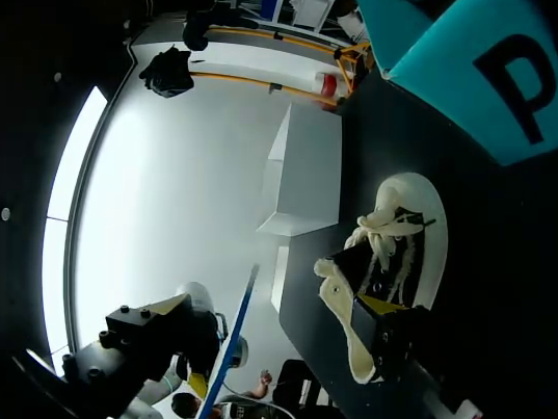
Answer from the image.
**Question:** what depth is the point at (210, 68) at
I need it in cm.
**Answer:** Estimated at 189.1cm.

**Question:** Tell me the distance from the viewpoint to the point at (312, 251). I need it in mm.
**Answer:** That's 594mm.

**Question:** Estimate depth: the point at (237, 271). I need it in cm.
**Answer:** 162.7cm from the camera.

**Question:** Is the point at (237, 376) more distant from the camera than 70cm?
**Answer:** Yes

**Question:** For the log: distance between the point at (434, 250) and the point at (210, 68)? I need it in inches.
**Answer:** That's roughly 97.3in.

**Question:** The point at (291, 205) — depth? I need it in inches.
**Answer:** About 17.9in from the camera.

